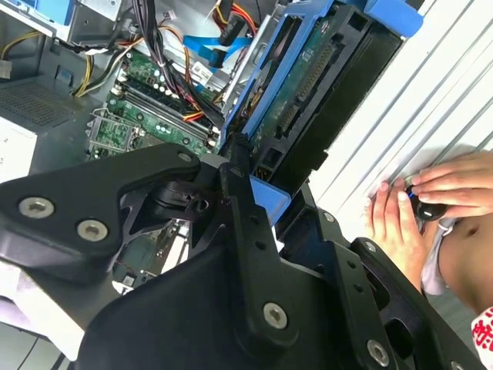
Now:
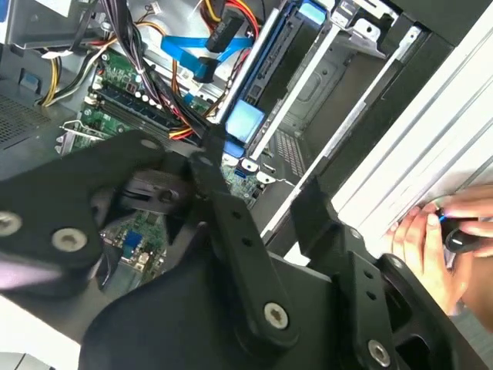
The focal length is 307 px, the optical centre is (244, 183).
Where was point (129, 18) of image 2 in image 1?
[155, 21]
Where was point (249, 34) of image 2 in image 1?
[248, 35]
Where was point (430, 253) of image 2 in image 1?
[406, 224]
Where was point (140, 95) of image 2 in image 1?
[158, 87]
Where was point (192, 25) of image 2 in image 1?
[202, 29]
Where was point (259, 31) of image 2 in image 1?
[256, 32]
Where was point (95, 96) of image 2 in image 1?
[120, 88]
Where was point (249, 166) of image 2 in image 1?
hidden
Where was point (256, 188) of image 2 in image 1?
hidden
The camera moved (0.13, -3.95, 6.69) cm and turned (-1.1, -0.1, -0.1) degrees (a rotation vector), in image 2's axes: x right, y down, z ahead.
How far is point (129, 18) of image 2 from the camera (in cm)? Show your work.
Match in image 1: (155, 21)
Lens distortion: small
Corrected for the turn = (155, 21) rotated by (1.1, 0.1, 0.1) degrees = (155, 13)
Shift in x = 155 - 129 = 26 px
Pixels from centre = 155 - 244 = -89 px
Depth = (focal length × move right - pixels from centre × move ahead) / shift = (307 × 0.13 - (-89) × 6.69) / 26 = (39.91 - (-595.41)) / 26 = 635.32 / 26 = 24.4 cm
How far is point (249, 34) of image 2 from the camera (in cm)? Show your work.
Match in image 1: (248, 35)
Lens distortion: small
Corrected for the turn = (248, 35) rotated by (1.1, 0.1, 0.1) degrees = (249, 28)
Shift in y = 28 - 34 = -6 px, too small to triangulate
Depth ≈ 25.4 cm
